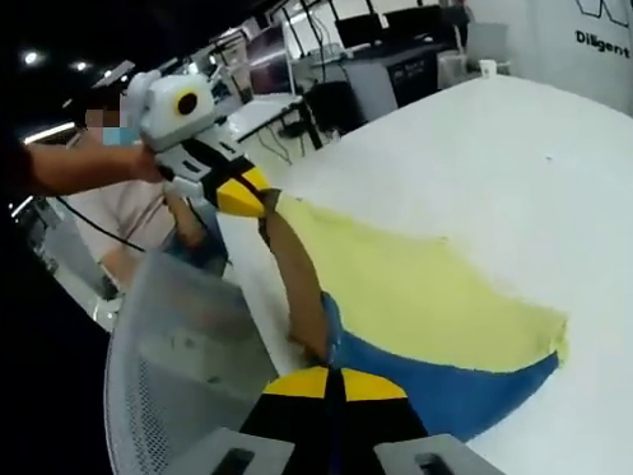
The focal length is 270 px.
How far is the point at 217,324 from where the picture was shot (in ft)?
1.120

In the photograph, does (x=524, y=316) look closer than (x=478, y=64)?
Yes

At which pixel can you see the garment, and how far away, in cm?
[413,289], 29.2 cm

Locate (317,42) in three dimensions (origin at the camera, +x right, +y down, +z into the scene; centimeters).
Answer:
(-1.3, -422.1, 471.3)

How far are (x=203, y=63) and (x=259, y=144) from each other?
333.0 cm

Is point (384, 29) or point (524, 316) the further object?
point (384, 29)

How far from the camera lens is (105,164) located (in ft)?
0.908

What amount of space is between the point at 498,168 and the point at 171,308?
22.11 inches

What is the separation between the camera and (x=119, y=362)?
0.612 ft

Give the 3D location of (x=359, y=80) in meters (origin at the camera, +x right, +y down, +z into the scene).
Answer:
(0.381, -1.429, 2.131)

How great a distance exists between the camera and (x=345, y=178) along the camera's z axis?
0.535 metres

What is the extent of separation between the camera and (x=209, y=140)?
25.5cm

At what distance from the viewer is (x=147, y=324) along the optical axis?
0.822 ft

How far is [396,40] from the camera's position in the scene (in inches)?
89.04

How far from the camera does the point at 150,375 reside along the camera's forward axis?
21.1 centimetres

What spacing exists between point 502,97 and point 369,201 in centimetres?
62.9

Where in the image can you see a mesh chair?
[177,372]

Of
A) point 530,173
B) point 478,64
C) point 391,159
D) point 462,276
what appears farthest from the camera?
point 478,64

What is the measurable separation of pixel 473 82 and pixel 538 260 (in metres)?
0.851
